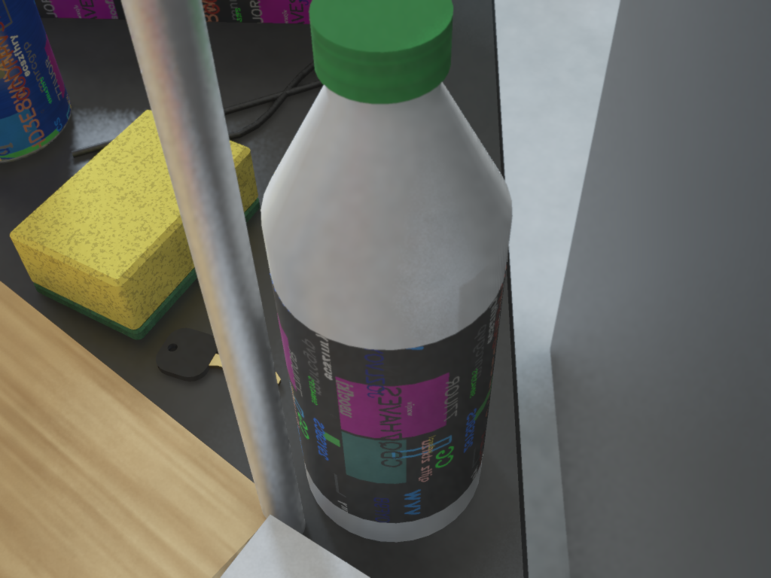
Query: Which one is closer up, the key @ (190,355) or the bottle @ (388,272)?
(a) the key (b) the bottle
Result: (b) the bottle
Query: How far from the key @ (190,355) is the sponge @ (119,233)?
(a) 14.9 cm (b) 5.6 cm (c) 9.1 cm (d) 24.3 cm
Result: (b) 5.6 cm
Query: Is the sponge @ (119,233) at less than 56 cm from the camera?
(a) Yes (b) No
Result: (a) Yes
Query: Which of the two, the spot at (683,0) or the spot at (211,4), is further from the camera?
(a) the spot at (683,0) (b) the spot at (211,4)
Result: (a) the spot at (683,0)
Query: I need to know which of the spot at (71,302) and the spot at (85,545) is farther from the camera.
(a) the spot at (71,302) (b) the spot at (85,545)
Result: (a) the spot at (71,302)
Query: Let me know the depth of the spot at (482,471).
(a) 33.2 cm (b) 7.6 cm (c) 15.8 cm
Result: (a) 33.2 cm
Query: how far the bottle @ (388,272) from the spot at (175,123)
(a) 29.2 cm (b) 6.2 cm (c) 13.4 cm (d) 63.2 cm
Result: (b) 6.2 cm
